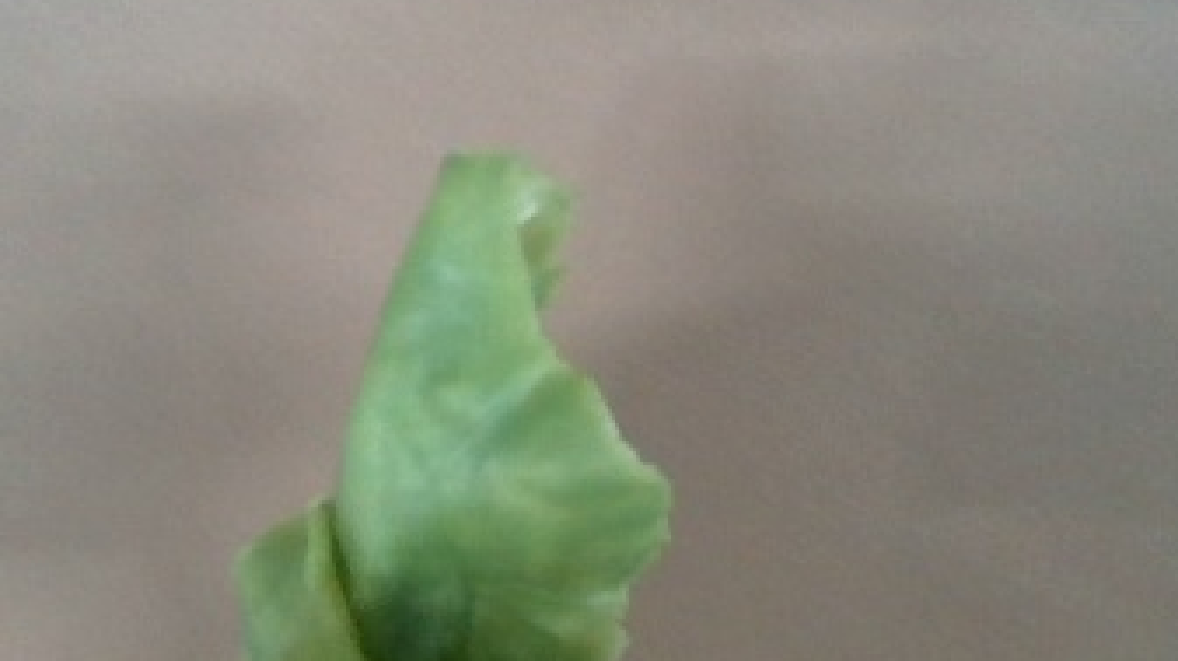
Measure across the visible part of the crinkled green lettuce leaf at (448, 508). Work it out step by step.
True size ≈ 3.4 cm
Opposite edges: (345, 455), (624, 599)
Size in pixels = sqrt((624 - 345)^2 + (599 - 455)^2) = 314 px
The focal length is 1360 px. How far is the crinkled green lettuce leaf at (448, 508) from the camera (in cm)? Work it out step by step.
Depth = focal length * true size / size in pixels = 1360 * 3.4 / 314 = 14.7 cm
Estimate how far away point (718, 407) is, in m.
0.254
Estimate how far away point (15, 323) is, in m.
0.252
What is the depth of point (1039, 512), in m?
0.259
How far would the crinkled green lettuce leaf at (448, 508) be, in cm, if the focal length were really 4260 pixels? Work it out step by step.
Depth = focal length * true size / size in pixels = 4260 * 3.4 / 314 = 46.1 cm
